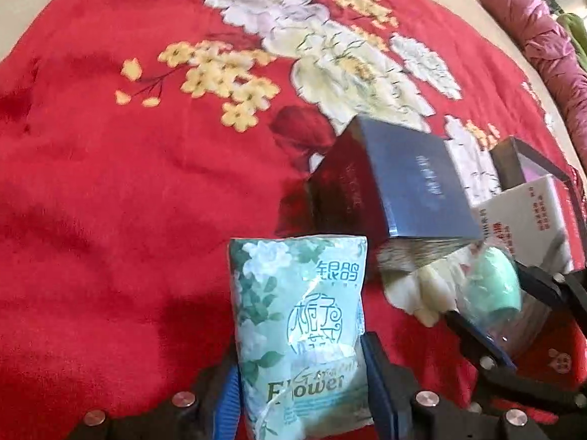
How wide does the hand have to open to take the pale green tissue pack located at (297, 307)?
Approximately 1.6 in
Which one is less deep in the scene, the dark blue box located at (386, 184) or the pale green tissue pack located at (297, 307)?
The pale green tissue pack
